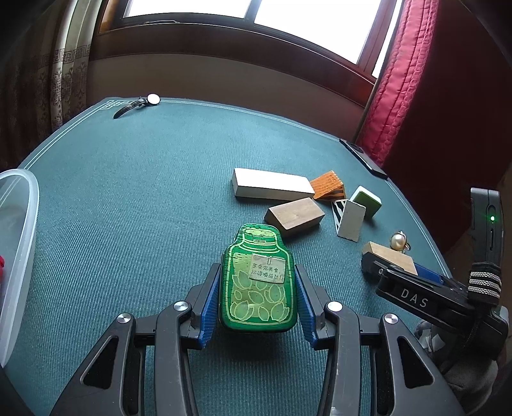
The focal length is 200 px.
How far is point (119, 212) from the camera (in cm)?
14.2
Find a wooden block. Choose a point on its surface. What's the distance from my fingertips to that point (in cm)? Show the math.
Where the fingertips would meet: at (255, 267), depth ~ 13.1 cm
Wooden block: at (292, 217), depth ~ 17.8 cm
Forward = object depth - fingertip depth = 17.8 - 13.1 = 4.7 cm
Right of the fingertips ~ 3.3 cm
Down from the fingertips ~ -3.4 cm
Total distance = sqrt(forward**2 + right**2 + down**2) = sqrt(4.7**2 + 3.3**2 + (-3.4)**2) = 6.7 cm
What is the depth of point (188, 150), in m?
0.235
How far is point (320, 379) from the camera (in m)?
0.095
